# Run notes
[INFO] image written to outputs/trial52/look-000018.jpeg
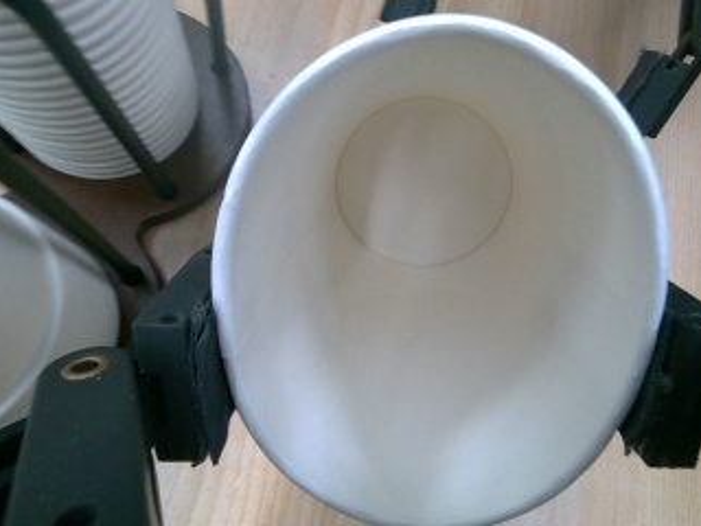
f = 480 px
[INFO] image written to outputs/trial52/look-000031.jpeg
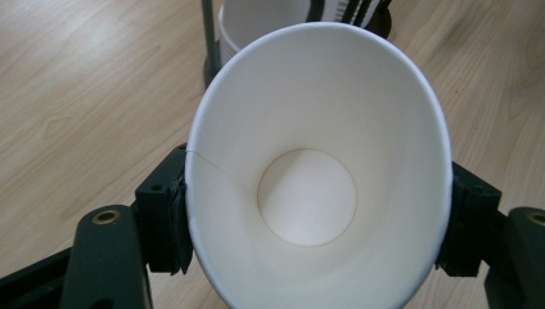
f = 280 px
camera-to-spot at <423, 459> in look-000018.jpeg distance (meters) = 0.086
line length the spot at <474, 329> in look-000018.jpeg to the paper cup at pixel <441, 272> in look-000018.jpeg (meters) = 0.029
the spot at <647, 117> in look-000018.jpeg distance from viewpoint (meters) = 0.140
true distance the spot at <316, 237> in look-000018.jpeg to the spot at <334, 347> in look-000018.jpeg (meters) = 0.025
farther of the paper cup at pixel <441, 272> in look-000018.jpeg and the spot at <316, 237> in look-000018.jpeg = paper cup at pixel <441, 272> in look-000018.jpeg
